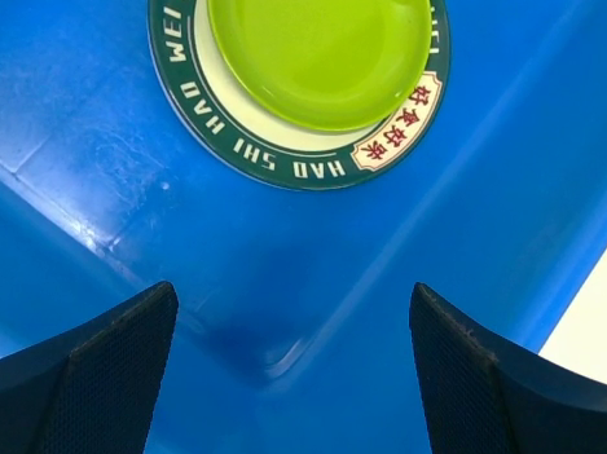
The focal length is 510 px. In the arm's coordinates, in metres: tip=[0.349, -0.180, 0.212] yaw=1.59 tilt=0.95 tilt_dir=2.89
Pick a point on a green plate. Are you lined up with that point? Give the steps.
Green plate: at (320, 13)
Going straight down, the gripper lands at: (198, 265)
Offset right in the picture ≈ 0.069 m
Offset up in the picture ≈ 0.161 m
Picture right, in the arm's axes = (cos(yaw), sin(yaw)) = (cos(1.59), sin(1.59)) = (-0.019, 1.000)
Picture up, in the arm's axes = (-sin(yaw), cos(yaw)) = (-1.000, -0.019)
Move = offset right · picture right + offset up · picture up = 0.069 · (-0.019, 1.000) + 0.161 · (-1.000, -0.019) = (-0.162, 0.066) m
Target = tip + move = (0.349, -0.180) + (-0.162, 0.066) = (0.187, -0.114) m
Length of the move = √((-0.162)² + 0.066²) = 0.175 m
Lined up (within 0.02 m)? 0.175 ≥ 0.02, so no
